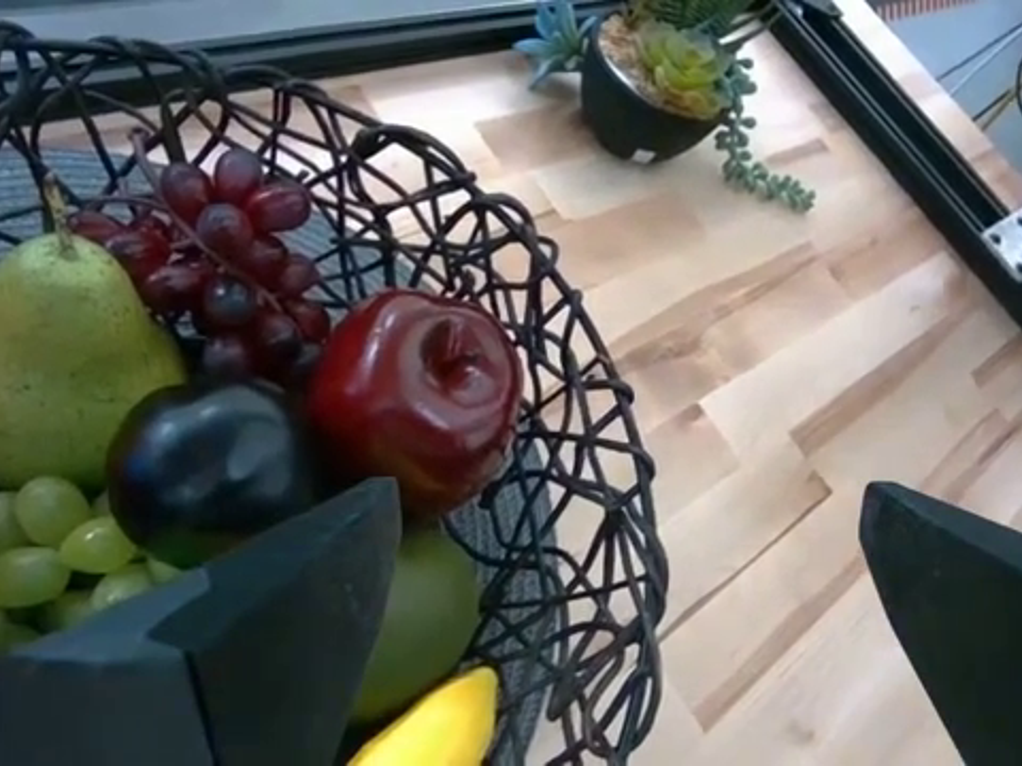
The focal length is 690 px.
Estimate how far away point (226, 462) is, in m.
0.184
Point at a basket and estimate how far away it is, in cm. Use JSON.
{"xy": [588, 490], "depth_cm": 24.6}
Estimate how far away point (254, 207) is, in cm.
23.9
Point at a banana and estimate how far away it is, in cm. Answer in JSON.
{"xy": [441, 733], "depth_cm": 20.3}
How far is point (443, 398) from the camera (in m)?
0.214
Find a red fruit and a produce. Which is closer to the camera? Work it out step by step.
Red fruit: at (279, 203), depth: about 24.2 cm
Produce: at (418, 379), depth: about 21.3 cm
Depths: 21.3 < 24.2
Closer to the camera: produce
